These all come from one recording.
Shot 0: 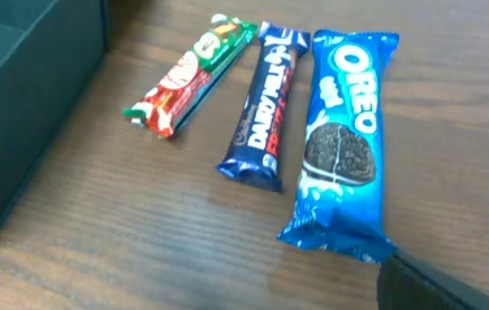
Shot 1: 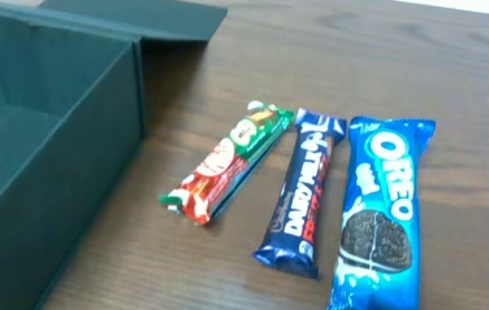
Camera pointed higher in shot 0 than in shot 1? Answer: no
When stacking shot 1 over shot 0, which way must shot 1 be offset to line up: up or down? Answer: up
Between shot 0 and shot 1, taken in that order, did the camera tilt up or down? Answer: up
